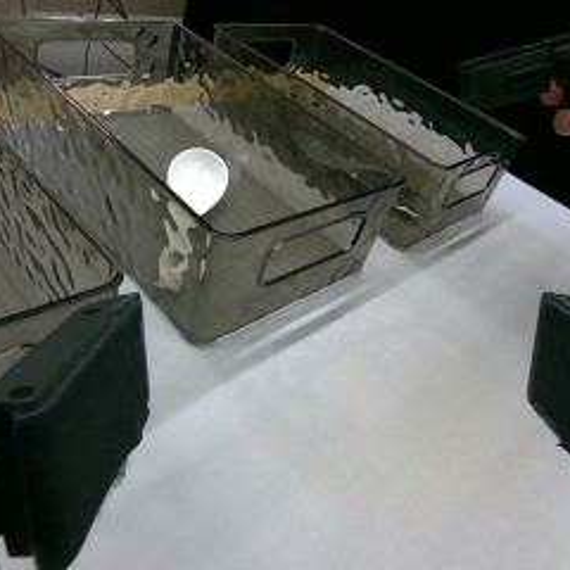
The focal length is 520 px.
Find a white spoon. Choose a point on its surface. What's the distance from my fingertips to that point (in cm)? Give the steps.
Where the fingertips would meet: pixel (343, 319), depth: about 11.4 cm
White spoon: pixel (198, 179), depth: about 36.5 cm
Forward = object depth - fingertip depth = 36.5 - 11.4 = 25.1 cm
Right of the fingertips: about -8.1 cm
Down from the fingertips: about -8.3 cm
Total distance = sqrt(forward^2 + right^2 + down^2) = sqrt(25.1^2 + (-8.1)^2 + (-8.3)^2) = 27.6 cm
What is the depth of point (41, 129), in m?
0.32
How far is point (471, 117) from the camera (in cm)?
48.3
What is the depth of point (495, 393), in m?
0.31
